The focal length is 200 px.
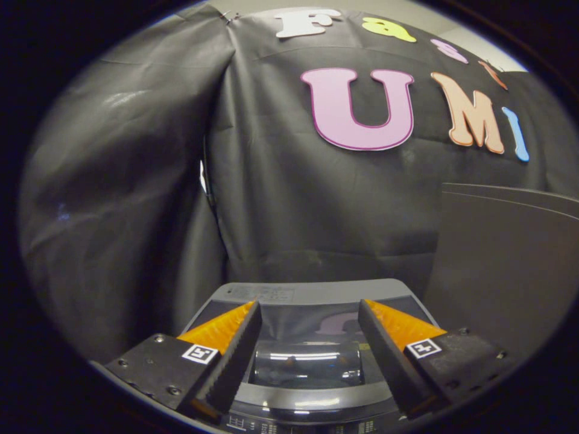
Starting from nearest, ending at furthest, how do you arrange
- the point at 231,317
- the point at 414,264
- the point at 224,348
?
the point at 224,348 → the point at 231,317 → the point at 414,264

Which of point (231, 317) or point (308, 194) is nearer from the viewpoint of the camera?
point (231, 317)

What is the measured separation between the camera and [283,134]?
511 millimetres

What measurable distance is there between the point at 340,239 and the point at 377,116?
0.422m

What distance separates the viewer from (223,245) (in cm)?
56.4

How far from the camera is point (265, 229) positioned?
553 millimetres

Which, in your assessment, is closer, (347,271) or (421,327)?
(421,327)

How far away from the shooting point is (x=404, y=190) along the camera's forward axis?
1.552 feet

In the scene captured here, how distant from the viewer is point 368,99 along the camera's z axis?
0.444 m

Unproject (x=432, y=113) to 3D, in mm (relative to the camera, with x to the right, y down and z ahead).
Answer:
(418, -375, 403)

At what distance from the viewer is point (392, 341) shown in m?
0.071

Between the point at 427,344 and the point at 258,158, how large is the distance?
0.560 meters

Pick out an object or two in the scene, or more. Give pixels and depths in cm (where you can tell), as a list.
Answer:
- grey top-loading washing machine [307,293]
- tall dark grey panel [506,265]
- black cloth wall [307,199]: 53.4 cm

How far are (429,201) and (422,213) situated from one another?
48 millimetres

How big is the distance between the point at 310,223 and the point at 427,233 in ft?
1.133

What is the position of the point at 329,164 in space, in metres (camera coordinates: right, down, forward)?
(0.103, -0.161, 0.505)

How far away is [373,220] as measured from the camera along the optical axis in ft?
1.636

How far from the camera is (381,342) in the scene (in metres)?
0.078
